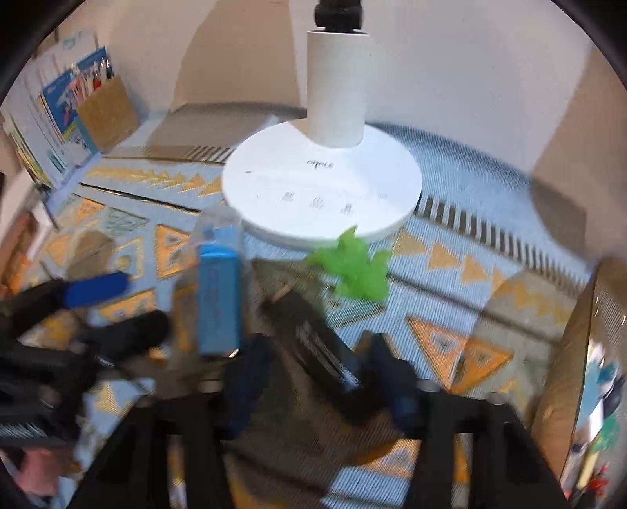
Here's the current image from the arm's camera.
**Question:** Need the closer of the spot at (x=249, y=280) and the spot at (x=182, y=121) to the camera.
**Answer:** the spot at (x=249, y=280)

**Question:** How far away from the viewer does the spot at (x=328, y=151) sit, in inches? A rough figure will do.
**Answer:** 7 inches

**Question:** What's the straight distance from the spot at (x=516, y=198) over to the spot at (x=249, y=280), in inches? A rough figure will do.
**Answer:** 10 inches

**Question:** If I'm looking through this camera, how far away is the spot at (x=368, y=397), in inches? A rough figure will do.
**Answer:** 4 inches

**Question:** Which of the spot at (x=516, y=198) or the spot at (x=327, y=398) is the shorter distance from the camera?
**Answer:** the spot at (x=327, y=398)

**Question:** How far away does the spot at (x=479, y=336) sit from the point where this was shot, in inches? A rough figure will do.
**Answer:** 5 inches

